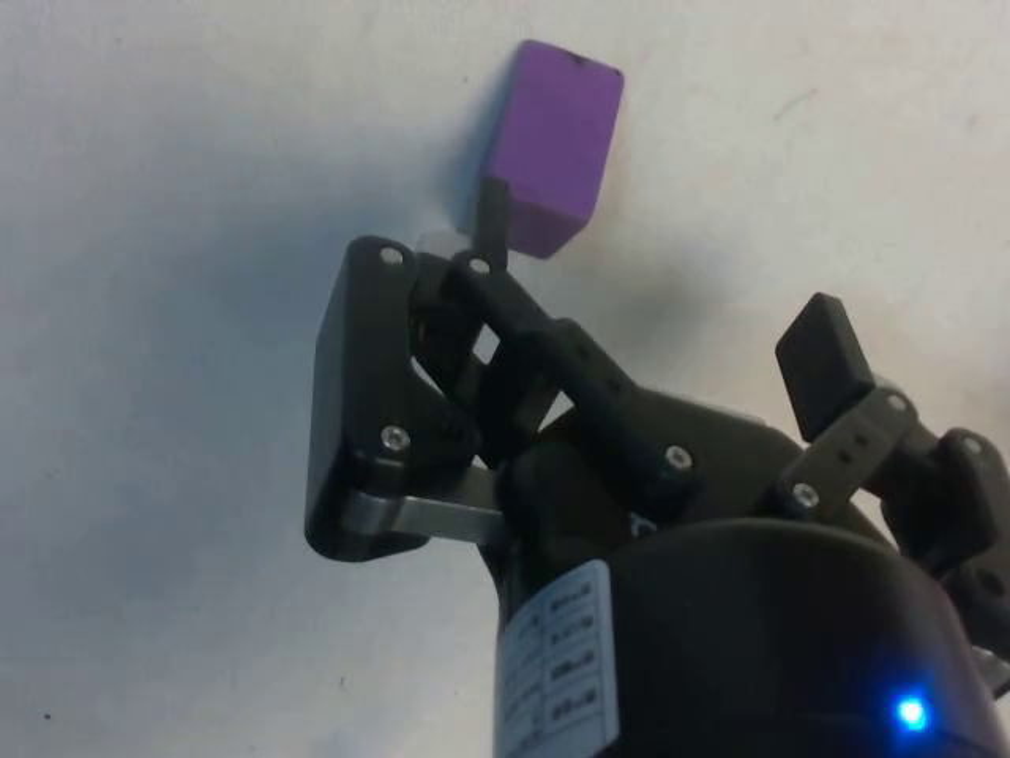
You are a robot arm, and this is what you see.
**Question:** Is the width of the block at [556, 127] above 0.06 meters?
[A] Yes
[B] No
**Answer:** B

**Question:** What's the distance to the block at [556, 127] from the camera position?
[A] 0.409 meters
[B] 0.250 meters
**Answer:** B

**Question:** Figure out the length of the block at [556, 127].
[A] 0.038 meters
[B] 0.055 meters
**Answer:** B

